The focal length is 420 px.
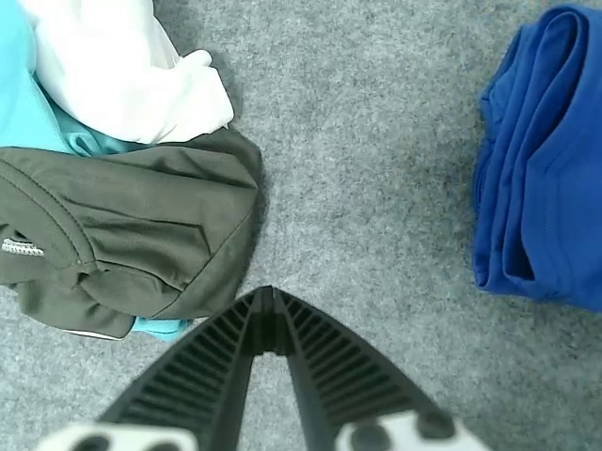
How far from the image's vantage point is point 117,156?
0.700 ft

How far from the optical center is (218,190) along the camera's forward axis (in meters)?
0.23

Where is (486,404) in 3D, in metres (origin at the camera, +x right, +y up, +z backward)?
(0.103, -0.098, -0.234)

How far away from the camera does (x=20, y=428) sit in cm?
26.9

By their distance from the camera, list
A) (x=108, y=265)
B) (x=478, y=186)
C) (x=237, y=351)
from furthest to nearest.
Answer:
(x=478, y=186), (x=108, y=265), (x=237, y=351)

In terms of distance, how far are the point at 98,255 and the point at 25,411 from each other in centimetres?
14.4

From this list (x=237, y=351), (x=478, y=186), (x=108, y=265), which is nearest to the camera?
(x=237, y=351)

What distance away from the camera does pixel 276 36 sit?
25.3cm

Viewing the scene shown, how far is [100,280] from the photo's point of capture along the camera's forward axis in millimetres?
216

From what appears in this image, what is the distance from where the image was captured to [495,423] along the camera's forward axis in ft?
0.77

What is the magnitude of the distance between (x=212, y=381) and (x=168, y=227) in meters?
0.15

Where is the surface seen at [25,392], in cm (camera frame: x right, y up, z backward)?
(-17.4, -10.6, -26.9)

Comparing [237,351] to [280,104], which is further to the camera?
[280,104]

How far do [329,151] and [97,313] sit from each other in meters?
0.16

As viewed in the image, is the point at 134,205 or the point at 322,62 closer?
the point at 134,205

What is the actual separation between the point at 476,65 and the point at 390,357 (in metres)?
0.17

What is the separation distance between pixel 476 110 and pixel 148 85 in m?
0.18

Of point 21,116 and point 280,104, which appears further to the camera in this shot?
point 280,104

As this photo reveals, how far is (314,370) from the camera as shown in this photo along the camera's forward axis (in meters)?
0.09

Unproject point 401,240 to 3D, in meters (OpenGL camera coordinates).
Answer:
(0.058, -0.008, -0.242)

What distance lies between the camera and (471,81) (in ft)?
0.79

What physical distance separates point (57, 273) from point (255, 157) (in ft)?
0.39

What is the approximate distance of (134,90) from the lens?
0.22 metres
